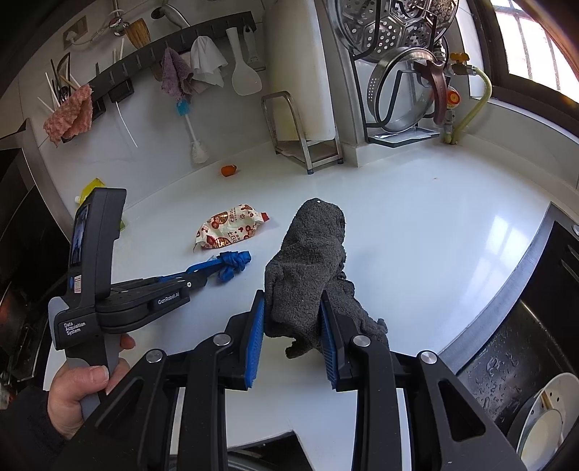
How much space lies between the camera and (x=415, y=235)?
0.757ft

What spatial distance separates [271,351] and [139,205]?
0.57 metres

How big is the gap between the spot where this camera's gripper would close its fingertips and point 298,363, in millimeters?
64

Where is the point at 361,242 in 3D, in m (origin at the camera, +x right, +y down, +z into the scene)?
(0.080, -0.006, 0.245)

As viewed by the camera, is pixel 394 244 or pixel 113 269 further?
pixel 113 269

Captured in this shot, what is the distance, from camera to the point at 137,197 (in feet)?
1.67

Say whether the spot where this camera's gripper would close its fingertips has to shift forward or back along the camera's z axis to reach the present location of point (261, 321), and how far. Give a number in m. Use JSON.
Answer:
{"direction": "back", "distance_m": 0.034}

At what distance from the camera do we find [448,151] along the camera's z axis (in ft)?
1.26

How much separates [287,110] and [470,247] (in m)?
0.39

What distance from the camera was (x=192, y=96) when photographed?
417mm

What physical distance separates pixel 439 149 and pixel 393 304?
0.44 m

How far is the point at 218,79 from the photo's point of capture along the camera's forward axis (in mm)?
376

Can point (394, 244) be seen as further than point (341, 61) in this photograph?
No

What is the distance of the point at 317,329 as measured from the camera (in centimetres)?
9.6

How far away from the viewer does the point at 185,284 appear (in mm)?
167

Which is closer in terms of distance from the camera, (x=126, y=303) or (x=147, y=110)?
(x=126, y=303)

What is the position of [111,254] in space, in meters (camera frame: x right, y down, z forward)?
(-0.123, 0.005, 0.116)

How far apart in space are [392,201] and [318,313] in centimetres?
25.2

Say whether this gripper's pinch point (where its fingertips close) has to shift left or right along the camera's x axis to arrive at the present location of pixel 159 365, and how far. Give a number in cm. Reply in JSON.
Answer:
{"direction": "left", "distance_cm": 4.4}

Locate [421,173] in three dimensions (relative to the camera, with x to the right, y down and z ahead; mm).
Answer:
(233, -132, 333)

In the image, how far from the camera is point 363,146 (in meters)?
0.37

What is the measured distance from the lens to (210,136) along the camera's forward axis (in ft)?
1.65

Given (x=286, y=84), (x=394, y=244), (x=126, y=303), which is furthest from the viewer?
(x=286, y=84)

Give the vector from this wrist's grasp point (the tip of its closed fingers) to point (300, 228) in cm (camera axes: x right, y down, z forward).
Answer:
(0.4, -4.7, -0.3)

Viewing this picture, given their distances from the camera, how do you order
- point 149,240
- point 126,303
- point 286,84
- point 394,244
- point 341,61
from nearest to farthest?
1. point 126,303
2. point 394,244
3. point 341,61
4. point 286,84
5. point 149,240

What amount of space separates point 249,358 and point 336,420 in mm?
108

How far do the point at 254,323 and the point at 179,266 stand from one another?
0.26 metres
